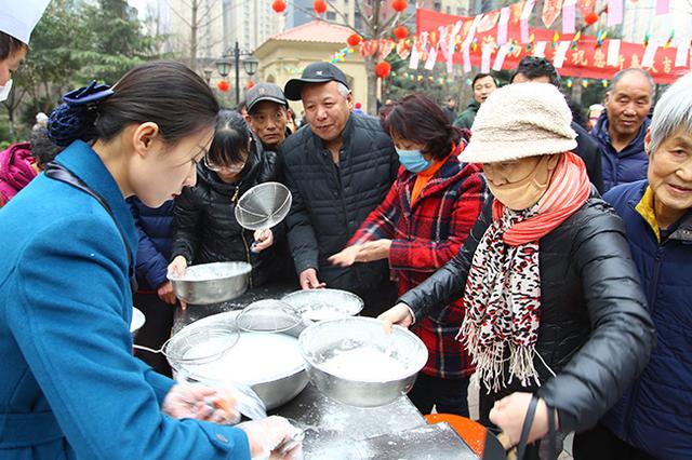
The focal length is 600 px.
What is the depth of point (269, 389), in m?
1.436
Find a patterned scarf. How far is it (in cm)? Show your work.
Pixel: (515, 280)
Edges: (480, 379), (567, 152)
Span in pixels = sqrt((567 - 480)^2 + (379 - 152)^2) = 243 px
True span: about 62.9 cm
Distance = focal length * true span / span in pixels = 600 * 62.9 / 243 = 155.3 cm
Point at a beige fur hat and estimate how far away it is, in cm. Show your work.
Pixel: (520, 124)
Edges: (460, 156), (569, 109)
Span in pixels = sqrt((569 - 460)^2 + (156 - 109)^2) = 119 px
True span: about 28.2 cm
Distance = focal length * true span / span in pixels = 600 * 28.2 / 119 = 142.2 cm
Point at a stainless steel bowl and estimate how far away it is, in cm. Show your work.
Pixel: (262, 386)
Edges: (171, 339), (304, 388)
Span in pixels = sqrt((304 - 171)^2 + (388 - 339)^2) = 142 px
True span: about 34.5 cm
Distance = focal length * true span / span in pixels = 600 * 34.5 / 142 = 145.8 cm
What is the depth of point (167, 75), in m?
1.140
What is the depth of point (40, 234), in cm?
94.6
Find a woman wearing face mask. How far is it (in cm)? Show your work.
Pixel: (540, 278)
Edges: (517, 86), (556, 456)
Span in pixels = sqrt((556 - 517)^2 + (456 - 86)^2) = 372 px
True span: about 90.0 cm
Distance = focal length * true span / span in pixels = 600 * 90.0 / 372 = 145.2 cm
